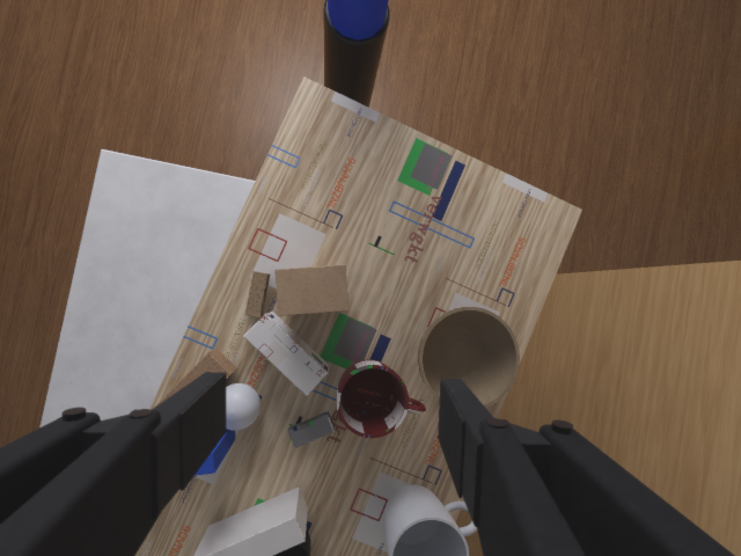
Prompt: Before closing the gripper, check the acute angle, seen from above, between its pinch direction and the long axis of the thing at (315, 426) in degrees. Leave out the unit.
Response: 23

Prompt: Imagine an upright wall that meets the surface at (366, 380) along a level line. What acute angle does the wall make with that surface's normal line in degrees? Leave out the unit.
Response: 0

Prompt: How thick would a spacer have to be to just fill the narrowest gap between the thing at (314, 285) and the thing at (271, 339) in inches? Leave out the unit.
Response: 0.6

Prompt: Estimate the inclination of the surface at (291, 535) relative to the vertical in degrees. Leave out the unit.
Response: 90

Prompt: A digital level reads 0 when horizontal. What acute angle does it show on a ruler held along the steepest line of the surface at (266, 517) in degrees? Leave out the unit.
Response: 90

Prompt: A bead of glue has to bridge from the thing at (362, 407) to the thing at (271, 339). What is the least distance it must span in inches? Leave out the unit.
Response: 0.8

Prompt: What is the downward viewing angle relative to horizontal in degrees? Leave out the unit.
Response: 84

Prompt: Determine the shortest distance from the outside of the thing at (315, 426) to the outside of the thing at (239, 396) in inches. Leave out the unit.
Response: 1.8

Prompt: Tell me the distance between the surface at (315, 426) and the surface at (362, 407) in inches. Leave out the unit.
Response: 2.6

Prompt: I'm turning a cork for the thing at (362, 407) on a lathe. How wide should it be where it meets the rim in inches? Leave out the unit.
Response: 3.1

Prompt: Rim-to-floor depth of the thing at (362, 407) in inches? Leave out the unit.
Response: 2.7

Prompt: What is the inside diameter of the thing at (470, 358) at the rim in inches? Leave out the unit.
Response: 4.7

